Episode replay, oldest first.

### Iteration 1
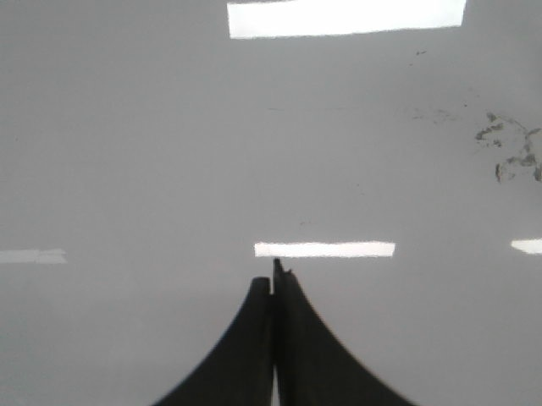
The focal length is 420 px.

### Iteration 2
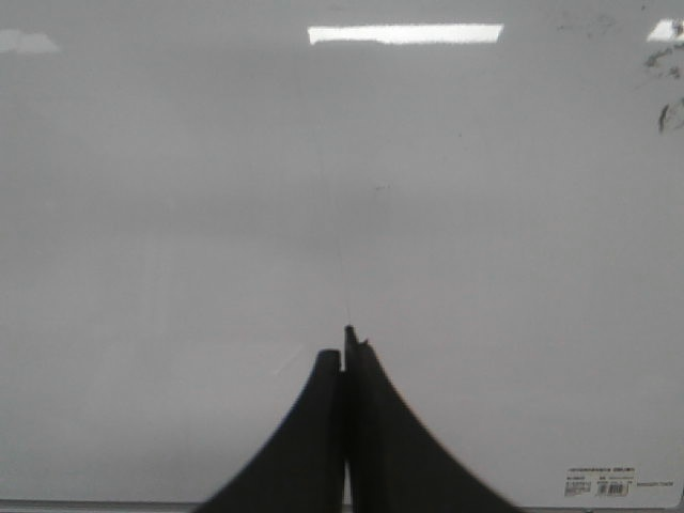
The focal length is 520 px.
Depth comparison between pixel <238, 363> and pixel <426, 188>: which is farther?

The farther one is pixel <238, 363>.

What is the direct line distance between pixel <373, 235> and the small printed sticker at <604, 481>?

Best guess: 0.251 metres.

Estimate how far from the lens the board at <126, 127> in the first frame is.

Its depth is about 0.357 metres.

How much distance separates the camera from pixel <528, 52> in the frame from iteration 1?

That's 0.339 metres.

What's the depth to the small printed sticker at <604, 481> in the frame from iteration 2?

Roughly 0.381 metres.

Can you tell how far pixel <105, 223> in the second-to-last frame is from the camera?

Approximately 0.348 metres.

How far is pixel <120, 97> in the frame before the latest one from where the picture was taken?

About 0.360 metres from the camera.

